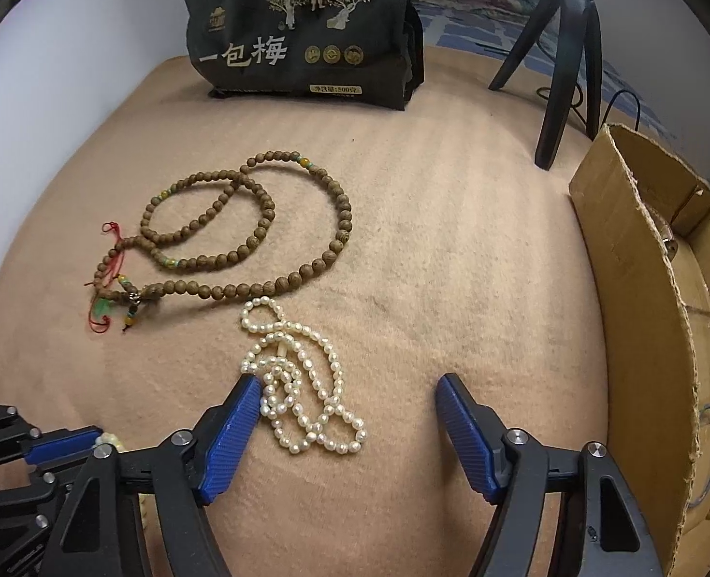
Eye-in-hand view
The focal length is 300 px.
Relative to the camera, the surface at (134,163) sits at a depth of 21.4 cm.
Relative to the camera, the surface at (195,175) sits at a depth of 17.8 cm.
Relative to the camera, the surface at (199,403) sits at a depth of 11.4 cm.
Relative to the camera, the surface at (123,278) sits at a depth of 13.5 cm.
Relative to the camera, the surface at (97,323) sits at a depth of 13.7 cm.
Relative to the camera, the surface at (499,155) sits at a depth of 17.9 cm.
